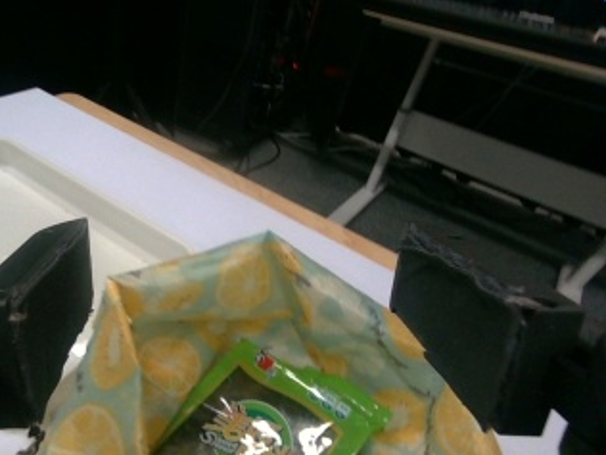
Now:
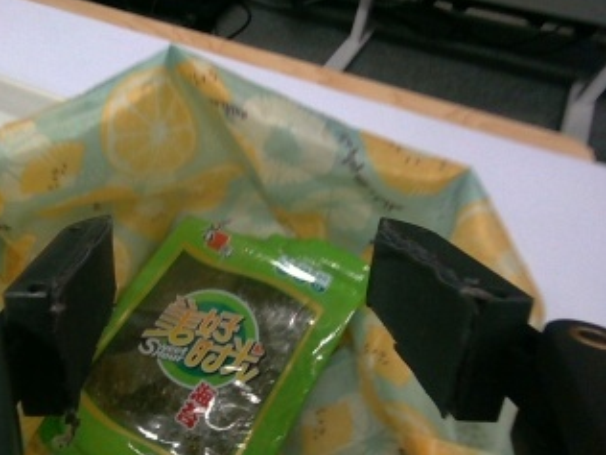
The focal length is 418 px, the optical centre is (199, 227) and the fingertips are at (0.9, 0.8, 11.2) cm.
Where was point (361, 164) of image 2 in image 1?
[383, 332]
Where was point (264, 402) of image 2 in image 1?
out of view
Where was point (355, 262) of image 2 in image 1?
[368, 400]
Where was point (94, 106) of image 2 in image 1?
[216, 262]
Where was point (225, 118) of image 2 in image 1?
[294, 283]
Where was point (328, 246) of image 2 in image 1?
[348, 383]
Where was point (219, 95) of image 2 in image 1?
[294, 268]
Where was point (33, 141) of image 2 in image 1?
[176, 278]
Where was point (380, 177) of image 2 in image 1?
[395, 343]
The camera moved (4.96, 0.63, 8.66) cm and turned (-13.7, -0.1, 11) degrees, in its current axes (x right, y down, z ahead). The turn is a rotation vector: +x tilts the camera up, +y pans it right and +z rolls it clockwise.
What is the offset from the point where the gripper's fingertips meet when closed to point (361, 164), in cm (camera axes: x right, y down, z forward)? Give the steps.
Same point in image 1: (383, 332)
Lens distortion: small
With the camera's turn undone = (383, 332) rotated by (13.7, 0.1, -11) degrees = (387, 195)
Shift in y = 195 - 164 = 31 px
Pixels from centre = 195 - 227 = -32 px
Depth = (focal length * move down - pixels from centre * move ahead) / shift = (418 * 0.63 - (-32) * 8.66) / 31 = (263.34 - (-277.12)) / 31 = 540.46 / 31 = 17.4 cm
Right of the camera = (x - centre x) * depth / focal length = (361 - 199) * 17.4 / 418 = 6.7 cm
Down from the camera = (y - centre y) * depth / focal length = (164 - 227) * 17.4 / 418 = -2.6 cm
Offset = (right, down, depth) - fingertips = (6.7, -2.6, 17.4) - (0.9, 0.8, 11.2) = (5.8, -3.4, 6.2) cm
Would closing now pinch that exact spot? no
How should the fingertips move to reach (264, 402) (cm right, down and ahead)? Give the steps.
Same point in image 1: out of view, so can't triangulate
Estimated depth: about 17.9 cm
Right of the camera = (x - centre x) * depth / focal length = (264 - 199) * 17.9 / 418 = 2.8 cm
Down from the camera = (y - centre y) * depth / focal length = (402 - 227) * 17.9 / 418 = 7.5 cm
Offset = (right, down, depth) - fingertips = (2.8, 7.5, 17.9) - (0.9, 0.8, 11.2) = (1.9, 6.7, 6.7) cm
Would closing now pinch that exact spot? no
